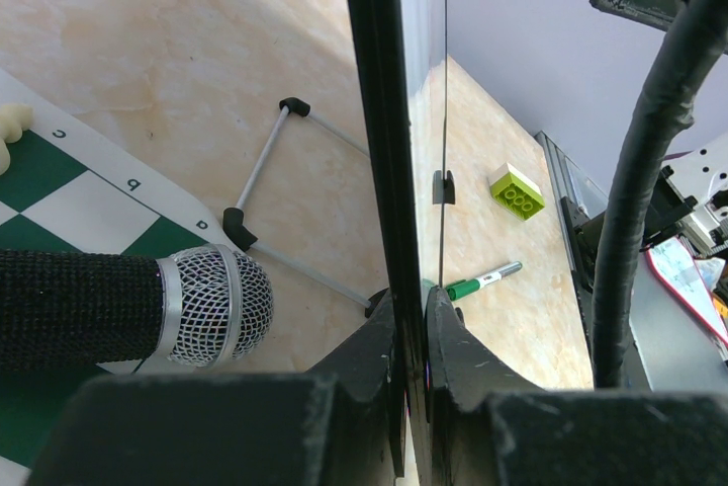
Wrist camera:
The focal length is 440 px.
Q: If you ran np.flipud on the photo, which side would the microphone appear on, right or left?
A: left
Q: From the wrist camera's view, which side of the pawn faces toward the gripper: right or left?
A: right
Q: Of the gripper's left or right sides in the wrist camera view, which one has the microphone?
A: left
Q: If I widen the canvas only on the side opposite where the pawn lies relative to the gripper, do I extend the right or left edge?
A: right
